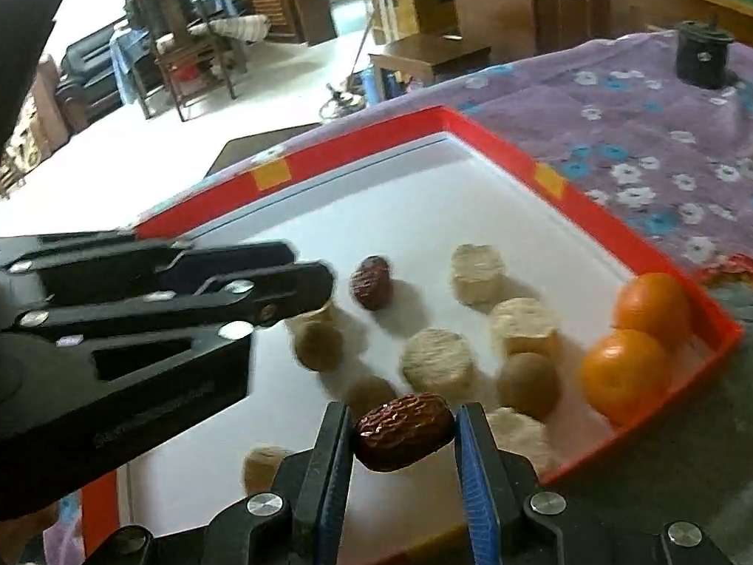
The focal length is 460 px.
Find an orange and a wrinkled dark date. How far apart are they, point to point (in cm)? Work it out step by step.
Orange: pixel (627, 369), depth ~ 14.2 cm
Wrinkled dark date: pixel (401, 432), depth ~ 11.1 cm
Difference across the image ~ 7.9 cm
Depth difference = 14.2 - 11.1 = 3.1 cm
Total distance = sqrt(difference across the image**2 + depth difference**2) = sqrt(7.9**2 + 3.1**2) = 8.5 cm
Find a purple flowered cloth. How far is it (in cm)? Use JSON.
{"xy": [697, 168], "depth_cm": 26.6}
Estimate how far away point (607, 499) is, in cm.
14.0
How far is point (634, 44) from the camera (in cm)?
42.0
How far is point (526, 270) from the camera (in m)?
0.220
